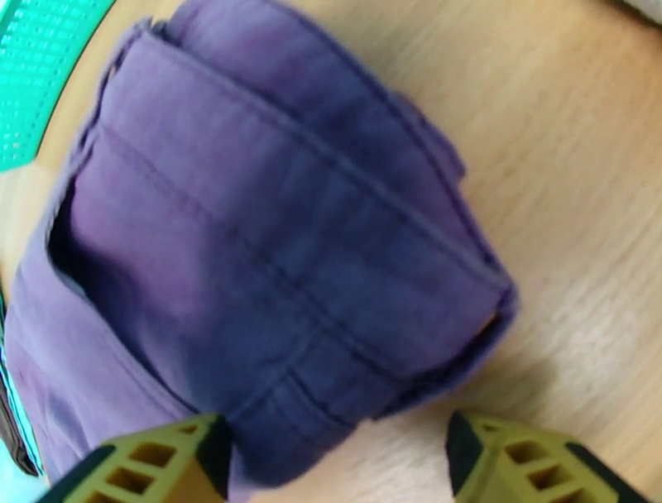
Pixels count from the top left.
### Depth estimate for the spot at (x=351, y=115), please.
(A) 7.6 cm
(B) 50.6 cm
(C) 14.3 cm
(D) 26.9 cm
A

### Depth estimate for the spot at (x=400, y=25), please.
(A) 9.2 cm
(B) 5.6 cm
A

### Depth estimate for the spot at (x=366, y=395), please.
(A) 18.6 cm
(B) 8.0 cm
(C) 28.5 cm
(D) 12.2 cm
B

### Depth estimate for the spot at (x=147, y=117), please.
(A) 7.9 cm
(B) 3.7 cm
A

